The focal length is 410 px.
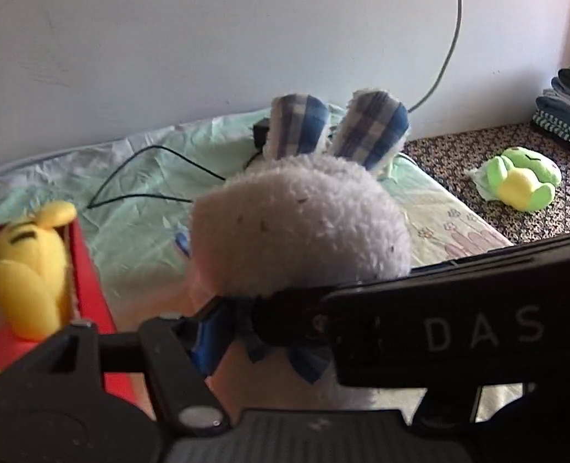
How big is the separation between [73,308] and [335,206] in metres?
0.157

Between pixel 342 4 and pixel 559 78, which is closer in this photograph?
pixel 342 4

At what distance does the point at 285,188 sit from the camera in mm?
129

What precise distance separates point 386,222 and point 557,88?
1.169m

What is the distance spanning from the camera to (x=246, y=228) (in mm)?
131

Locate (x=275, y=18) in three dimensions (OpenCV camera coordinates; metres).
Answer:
(-0.022, -0.367, 0.642)

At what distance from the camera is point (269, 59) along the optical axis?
686mm

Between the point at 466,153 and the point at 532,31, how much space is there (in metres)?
0.442

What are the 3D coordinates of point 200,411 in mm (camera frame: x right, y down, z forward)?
(-15, 32, 66)

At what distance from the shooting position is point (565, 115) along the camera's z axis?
919 millimetres

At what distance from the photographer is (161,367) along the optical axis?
0.079 metres

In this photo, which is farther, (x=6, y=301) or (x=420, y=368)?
(x=6, y=301)

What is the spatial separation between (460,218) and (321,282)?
0.410m

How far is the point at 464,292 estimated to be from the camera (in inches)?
2.99

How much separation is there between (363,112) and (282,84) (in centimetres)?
58.8

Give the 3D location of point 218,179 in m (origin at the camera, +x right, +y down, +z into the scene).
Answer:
(-0.091, -0.069, 0.551)

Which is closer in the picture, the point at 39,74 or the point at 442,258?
the point at 442,258

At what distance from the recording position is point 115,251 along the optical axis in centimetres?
43.4

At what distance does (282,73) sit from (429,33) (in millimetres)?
352

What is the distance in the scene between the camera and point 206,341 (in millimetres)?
116

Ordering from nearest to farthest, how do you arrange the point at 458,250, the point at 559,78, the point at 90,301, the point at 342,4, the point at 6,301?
the point at 6,301
the point at 90,301
the point at 458,250
the point at 342,4
the point at 559,78

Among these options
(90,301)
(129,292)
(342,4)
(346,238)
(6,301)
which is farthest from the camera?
(342,4)

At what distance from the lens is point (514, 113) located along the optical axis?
102.7 centimetres
